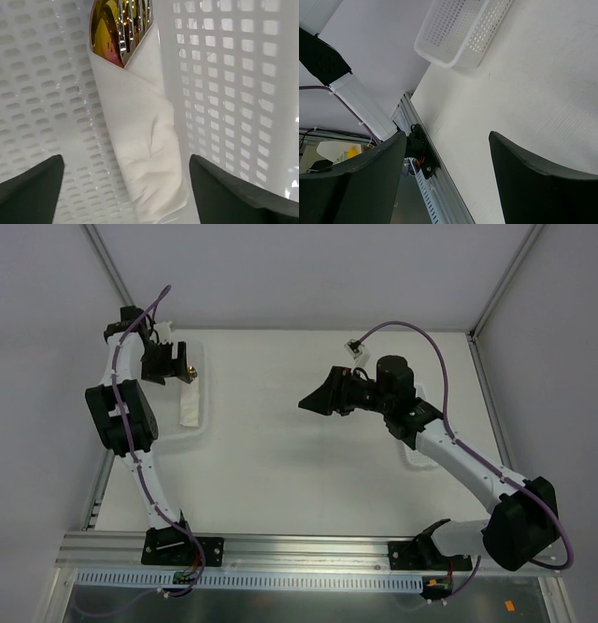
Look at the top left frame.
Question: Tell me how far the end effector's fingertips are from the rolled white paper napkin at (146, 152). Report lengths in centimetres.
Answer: 6.5 cm

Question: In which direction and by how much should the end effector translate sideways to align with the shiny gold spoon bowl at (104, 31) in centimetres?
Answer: left by 1.4 cm

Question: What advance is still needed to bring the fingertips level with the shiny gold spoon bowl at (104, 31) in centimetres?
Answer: 6.9 cm

